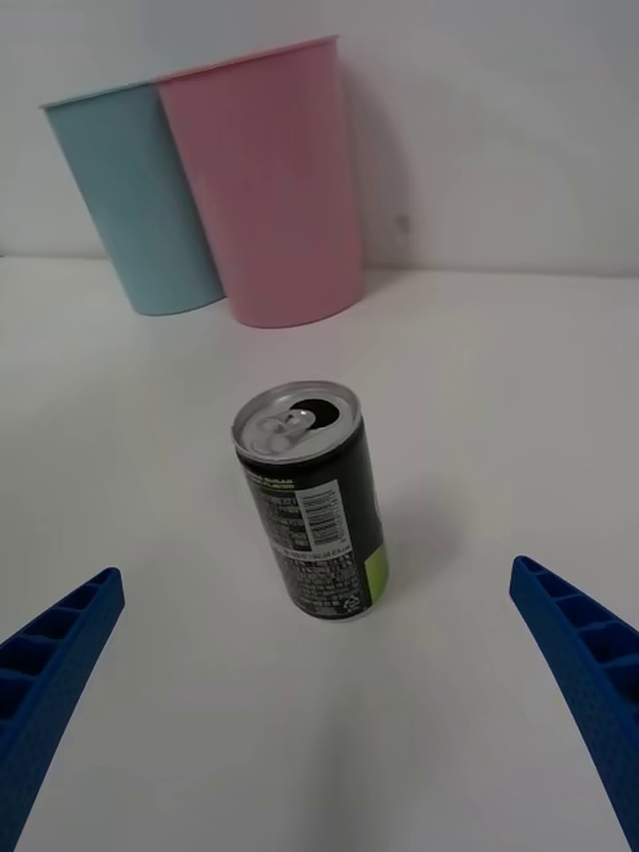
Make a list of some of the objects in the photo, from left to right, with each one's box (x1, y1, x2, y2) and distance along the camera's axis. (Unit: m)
light blue trash bin: [44, 84, 224, 316]; 0.493 m
pink plastic trash bin: [157, 37, 363, 327]; 0.417 m
black soda can: [232, 381, 387, 620]; 0.189 m

